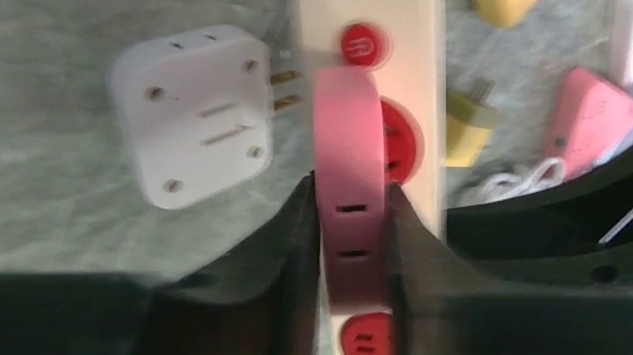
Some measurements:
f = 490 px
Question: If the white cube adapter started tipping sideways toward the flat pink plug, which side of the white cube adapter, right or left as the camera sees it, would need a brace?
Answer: Right

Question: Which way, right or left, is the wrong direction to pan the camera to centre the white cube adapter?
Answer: Right

